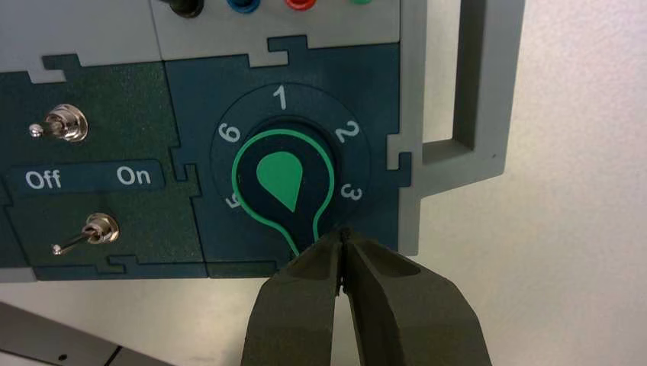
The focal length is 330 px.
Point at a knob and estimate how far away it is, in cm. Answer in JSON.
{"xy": [267, 179], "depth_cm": 12.9}
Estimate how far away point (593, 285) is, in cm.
26.1
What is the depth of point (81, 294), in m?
0.290
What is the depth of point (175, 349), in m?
0.310
